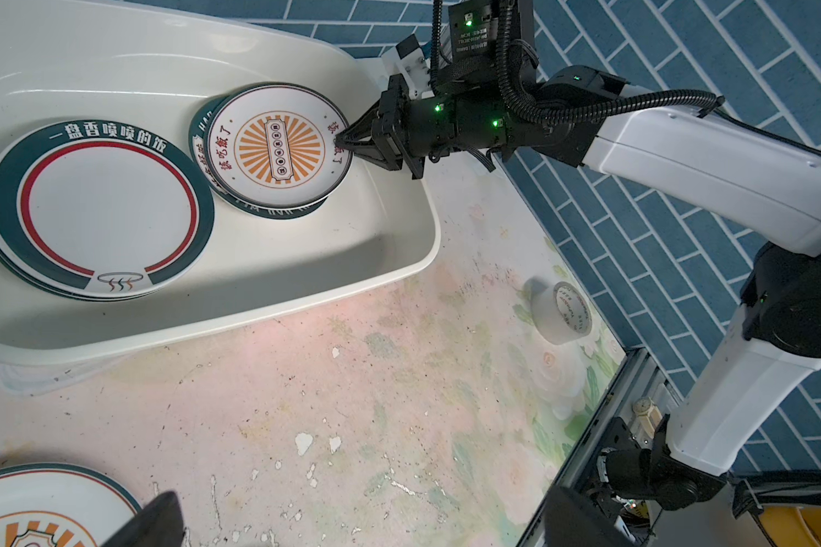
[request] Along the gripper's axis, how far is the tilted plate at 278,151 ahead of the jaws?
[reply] about 436 millimeters
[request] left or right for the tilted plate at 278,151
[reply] left
